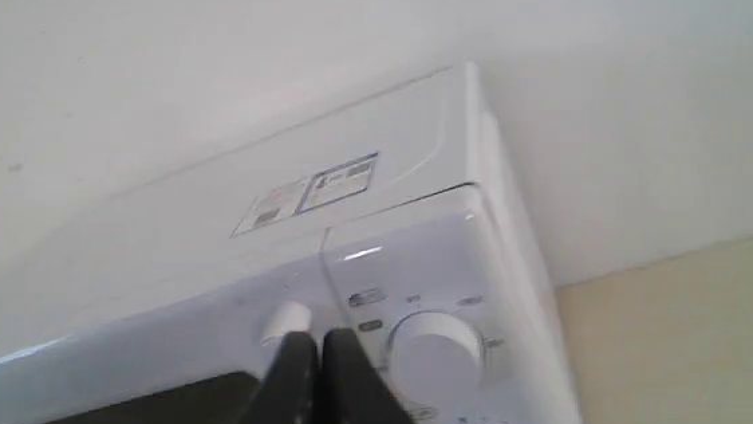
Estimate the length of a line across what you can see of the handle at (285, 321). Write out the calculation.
Actual size ≈ 2.6 cm
Edges: (261, 332), (309, 311)
Size in the image = √((309 - 261)² + (332 - 311)²) = 52 px
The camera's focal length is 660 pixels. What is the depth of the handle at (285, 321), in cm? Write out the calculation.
Depth = focal length · actual size / size in the image = 660 · 2.6 / 52 = 33.0 cm
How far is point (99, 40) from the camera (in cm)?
66.6
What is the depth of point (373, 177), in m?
0.395
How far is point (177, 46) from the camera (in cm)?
65.4
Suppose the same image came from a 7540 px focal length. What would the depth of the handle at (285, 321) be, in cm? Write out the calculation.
Depth = focal length · actual size / size in the image = 7540 · 2.6 / 52 = 377.0 cm
